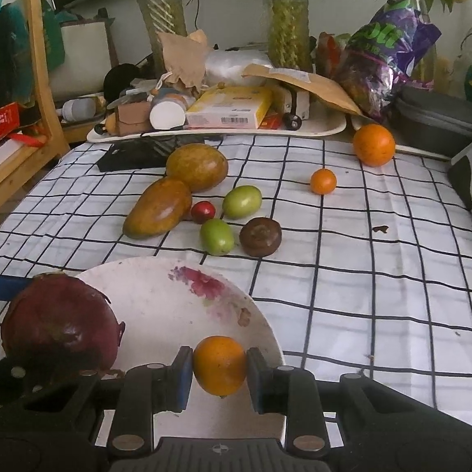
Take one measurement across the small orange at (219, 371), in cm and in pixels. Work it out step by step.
True span ≈ 2.7 cm
Opposite edges: (219, 335), (219, 396)
Span in pixels = 396 - 335 = 61 px
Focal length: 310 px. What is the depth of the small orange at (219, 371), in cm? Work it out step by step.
Depth = focal length · true span / span in pixels = 310 · 2.7 / 61 = 13.7 cm
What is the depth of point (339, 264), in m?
0.23
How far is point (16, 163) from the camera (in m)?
0.64
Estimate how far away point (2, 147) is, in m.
0.62
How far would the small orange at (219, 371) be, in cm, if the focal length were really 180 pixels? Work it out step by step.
Depth = focal length · true span / span in pixels = 180 · 2.7 / 61 = 8.0 cm
